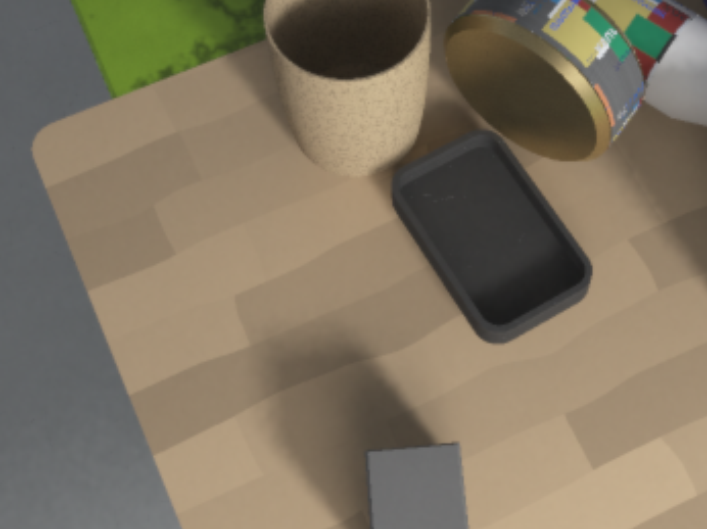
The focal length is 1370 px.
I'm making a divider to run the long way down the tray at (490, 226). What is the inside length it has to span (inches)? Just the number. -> 3
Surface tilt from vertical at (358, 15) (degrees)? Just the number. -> 3
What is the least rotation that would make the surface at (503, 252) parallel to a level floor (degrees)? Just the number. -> 0
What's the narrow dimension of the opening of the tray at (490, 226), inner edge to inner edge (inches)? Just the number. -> 2
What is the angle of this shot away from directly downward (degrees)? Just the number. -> 25
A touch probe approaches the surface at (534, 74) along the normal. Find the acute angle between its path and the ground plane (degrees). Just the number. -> 0
